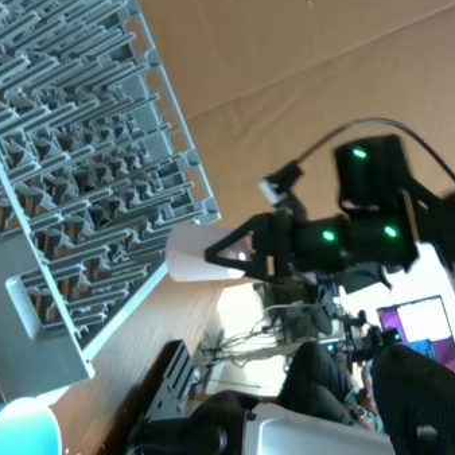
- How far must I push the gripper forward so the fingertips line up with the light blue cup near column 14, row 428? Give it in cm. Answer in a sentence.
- For the fingertips to be even with the light blue cup near column 14, row 428, the arm must advance 15.7cm.
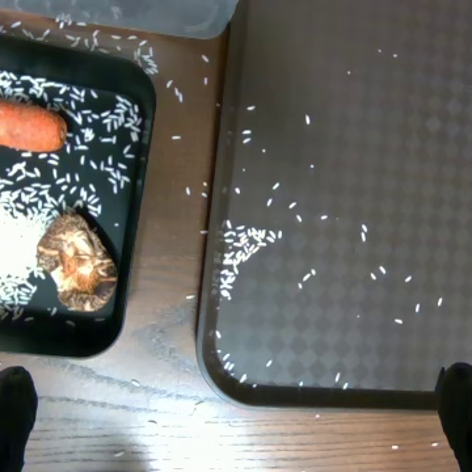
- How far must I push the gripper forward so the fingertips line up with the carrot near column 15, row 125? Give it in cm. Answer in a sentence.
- For the fingertips to be even with the carrot near column 15, row 125, the arm must advance 19.3cm.
